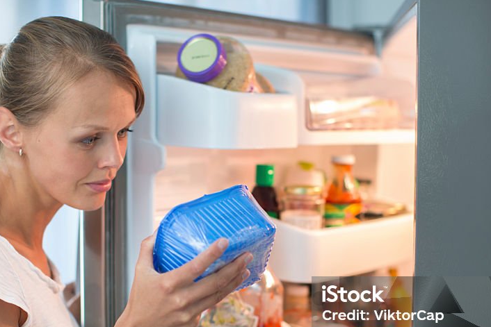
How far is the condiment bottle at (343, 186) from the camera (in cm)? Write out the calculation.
Endpoints: (343, 154), (343, 225)
True size ~ 13.3 cm
Size in the image = 225 - 154 = 71 px
Focal length ~ 650 px
Distance = focal length * true size / size in the image = 650 * 13.3 / 71 = 121.8 cm
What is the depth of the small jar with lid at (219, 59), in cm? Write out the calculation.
Endpoints: (176, 73), (273, 88)
True size ~ 14.5 cm
Size in the image = sqrt((273 - 176)**2 + (88 - 73)**2) = 98 px
Distance = focal length * true size / size in the image = 650 * 14.5 / 98 = 96.2 cm
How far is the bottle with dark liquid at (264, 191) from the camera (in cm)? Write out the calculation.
Endpoints: (264, 163), (271, 217)
True size ~ 9.5 cm
Size in the image = sqrt((271 - 264)**2 + (217 - 163)**2) = 54 px
Distance = focal length * true size / size in the image = 650 * 9.5 / 54 = 114.4 cm
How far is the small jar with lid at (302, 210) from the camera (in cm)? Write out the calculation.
Endpoints: (281, 210), (324, 210)
True size ~ 7.6 cm
Size in the image = 324 - 281 = 43 px
Distance = focal length * true size / size in the image = 650 * 7.6 / 43 = 114.9 cm
